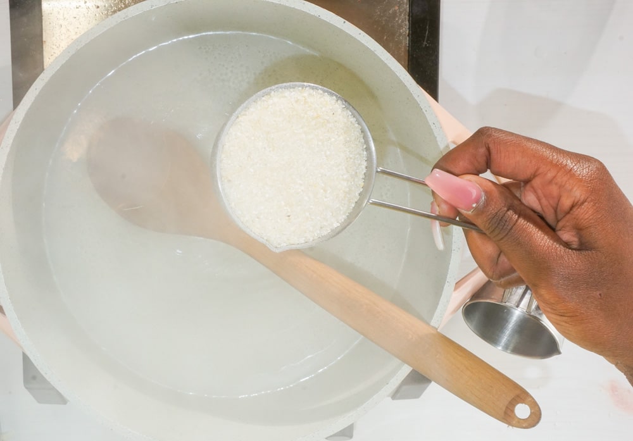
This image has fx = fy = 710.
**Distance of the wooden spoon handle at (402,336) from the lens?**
Depth: 13.5 inches.

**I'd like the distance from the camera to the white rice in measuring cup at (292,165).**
I'd estimate 13.7 inches.

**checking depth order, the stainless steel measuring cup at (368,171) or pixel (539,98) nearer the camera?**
the stainless steel measuring cup at (368,171)

